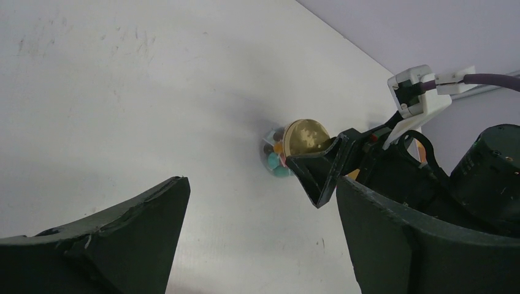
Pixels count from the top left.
side offset the gold lid:
right by 59mm
end effector to the gold lid axial:
162mm
